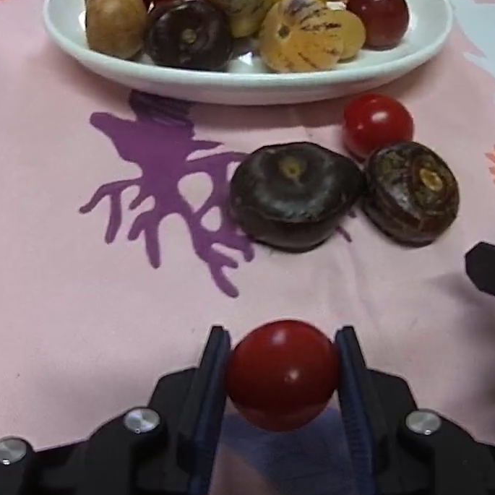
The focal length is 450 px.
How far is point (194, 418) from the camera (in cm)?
8.0
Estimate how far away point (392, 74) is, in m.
0.193
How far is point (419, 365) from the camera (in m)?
0.143
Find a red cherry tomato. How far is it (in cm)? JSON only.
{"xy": [282, 374], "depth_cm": 10.4}
